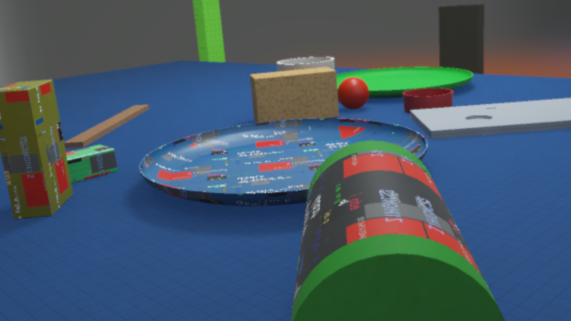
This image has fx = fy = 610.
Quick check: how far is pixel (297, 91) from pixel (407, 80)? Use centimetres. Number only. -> 30
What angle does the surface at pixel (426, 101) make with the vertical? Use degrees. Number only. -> 2
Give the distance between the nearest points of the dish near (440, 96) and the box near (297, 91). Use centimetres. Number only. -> 8
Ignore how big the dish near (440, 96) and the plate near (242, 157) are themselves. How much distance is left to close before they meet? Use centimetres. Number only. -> 13
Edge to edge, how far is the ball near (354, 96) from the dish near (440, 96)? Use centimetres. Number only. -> 5
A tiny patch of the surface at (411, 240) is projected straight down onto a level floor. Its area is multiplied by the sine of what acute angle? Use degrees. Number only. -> 80
